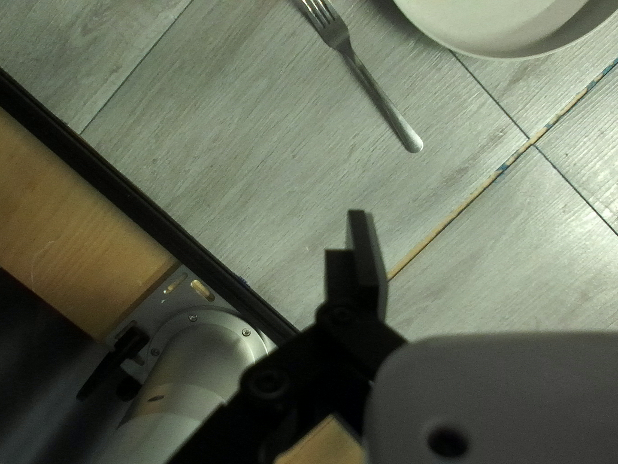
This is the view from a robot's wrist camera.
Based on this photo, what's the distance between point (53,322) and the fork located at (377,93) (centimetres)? Measured point to point, point (53,322) and the fork located at (377,93) are 65.7 centimeters apart.
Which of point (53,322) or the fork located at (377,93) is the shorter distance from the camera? Between the fork located at (377,93) and point (53,322), the nearer to the camera turns out to be the fork located at (377,93).
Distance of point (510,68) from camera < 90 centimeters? yes
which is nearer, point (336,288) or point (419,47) In the comparison between point (336,288) and point (419,47), the closer to the camera is point (336,288).
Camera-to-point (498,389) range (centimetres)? The estimated depth of point (498,389) from the camera is 7.1 centimeters.
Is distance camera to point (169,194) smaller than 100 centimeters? yes
